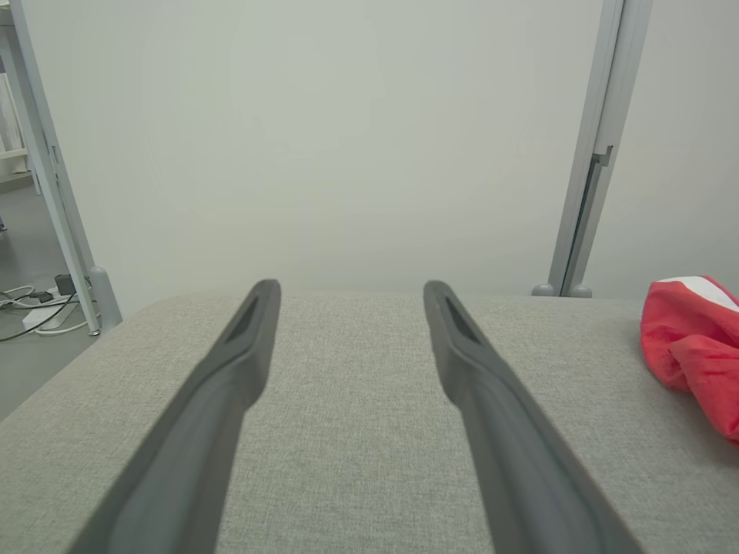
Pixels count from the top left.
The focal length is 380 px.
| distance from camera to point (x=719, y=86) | 0.56m |
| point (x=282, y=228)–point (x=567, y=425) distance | 0.60m |
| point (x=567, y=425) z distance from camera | 0.26m |
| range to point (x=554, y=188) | 0.65m |
